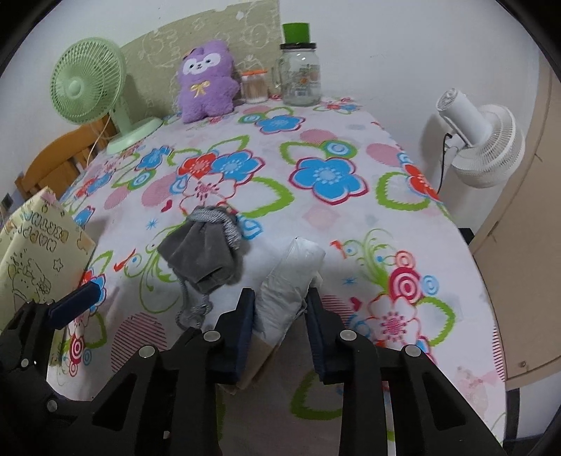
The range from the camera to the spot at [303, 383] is 0.102 metres.
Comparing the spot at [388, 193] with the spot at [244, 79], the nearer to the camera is the spot at [388, 193].
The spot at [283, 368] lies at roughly 0.109 metres from the camera.
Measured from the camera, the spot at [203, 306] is 0.137 metres away.
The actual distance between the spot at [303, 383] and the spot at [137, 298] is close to 0.140 metres.
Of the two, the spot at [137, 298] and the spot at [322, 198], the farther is the spot at [322, 198].
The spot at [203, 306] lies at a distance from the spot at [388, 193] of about 0.192 metres.
